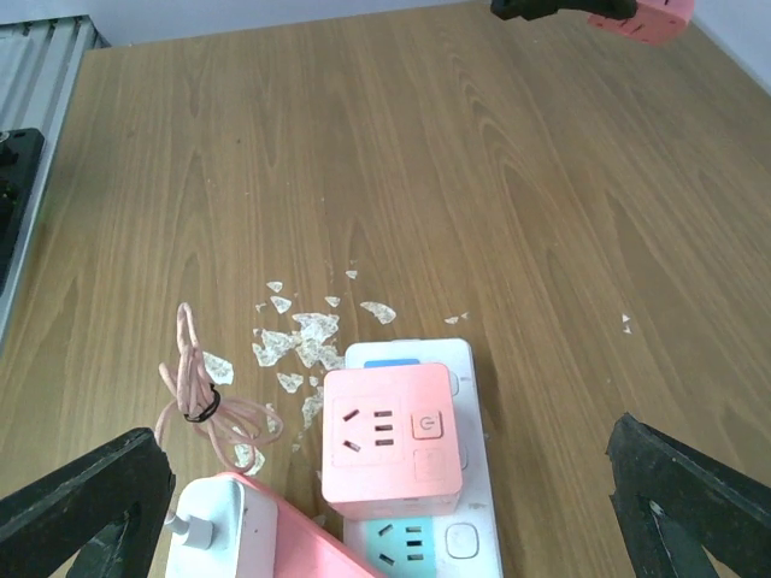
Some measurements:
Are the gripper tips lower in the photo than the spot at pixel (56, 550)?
No.

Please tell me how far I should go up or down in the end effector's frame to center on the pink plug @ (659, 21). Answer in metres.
0.098 metres up.

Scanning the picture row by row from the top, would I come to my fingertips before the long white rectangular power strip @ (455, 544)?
Yes.

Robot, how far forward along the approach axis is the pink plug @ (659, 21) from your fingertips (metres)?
0.325 metres.

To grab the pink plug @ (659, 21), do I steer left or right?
Right.

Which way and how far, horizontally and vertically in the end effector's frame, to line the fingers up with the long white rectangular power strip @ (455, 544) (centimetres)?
3.4 centimetres right; 14.4 centimetres down.

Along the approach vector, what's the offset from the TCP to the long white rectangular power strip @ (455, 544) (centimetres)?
8.2 centimetres.

